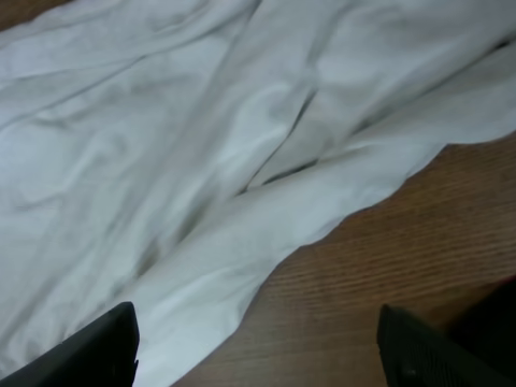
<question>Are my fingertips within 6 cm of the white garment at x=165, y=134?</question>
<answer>No</answer>
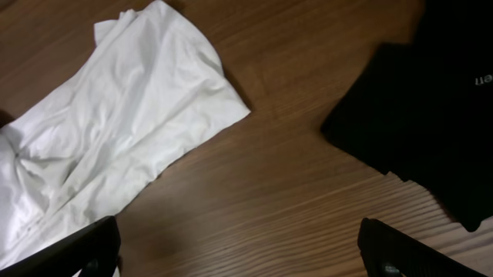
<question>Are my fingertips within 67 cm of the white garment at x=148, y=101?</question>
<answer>Yes</answer>
